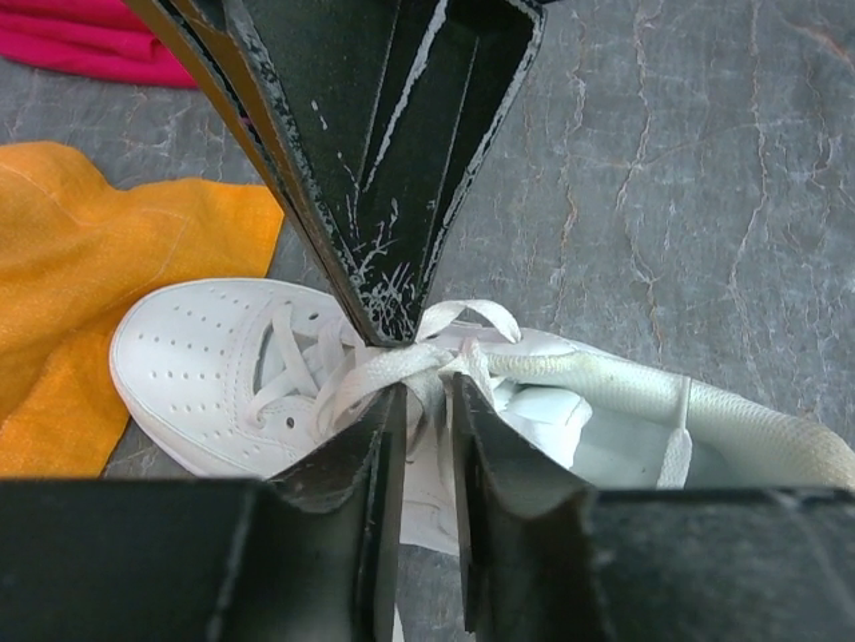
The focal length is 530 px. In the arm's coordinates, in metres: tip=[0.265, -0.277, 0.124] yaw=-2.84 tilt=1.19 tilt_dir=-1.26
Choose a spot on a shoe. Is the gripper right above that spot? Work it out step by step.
Shoe: pixel (238, 373)
Spot straight below the gripper: (429, 388)
Gap right in the picture ≈ -0.074 m
Gap up in the picture ≈ 0.015 m
Picture right, in the arm's axes = (cos(yaw), sin(yaw)) = (cos(-2.84), sin(-2.84)) = (-0.955, -0.297)
Picture up, in the arm's axes = (-sin(yaw), cos(yaw)) = (0.297, -0.955)
Move = gap right × picture right + gap up × picture up = -0.074 × (-0.955, -0.297) + 0.015 × (0.297, -0.955) = (0.075, 0.008) m
New position = tip + move = (0.265, -0.277) + (0.075, 0.008) = (0.340, -0.269) m
Length of the move = √(0.075² + 0.008²) = 0.075 m
Lined up (within 0.02 m)? 0.075 ≥ 0.02, so no
